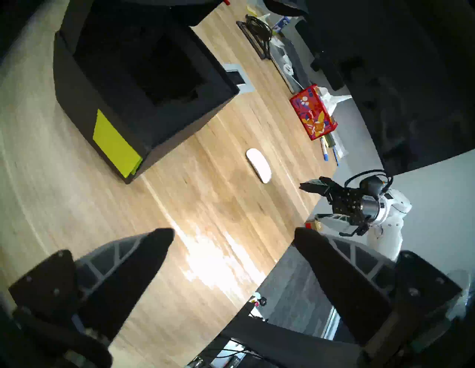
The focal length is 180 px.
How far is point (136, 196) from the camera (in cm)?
31.1
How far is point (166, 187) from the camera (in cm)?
35.0
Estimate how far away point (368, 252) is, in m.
0.068
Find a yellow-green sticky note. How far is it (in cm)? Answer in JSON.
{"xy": [115, 146], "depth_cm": 21.5}
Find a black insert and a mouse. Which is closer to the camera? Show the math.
Black insert: pixel (170, 72), depth ≈ 25.0 cm
Mouse: pixel (258, 165), depth ≈ 52.6 cm
Depths: 25.0 < 52.6
Closer to the camera: black insert
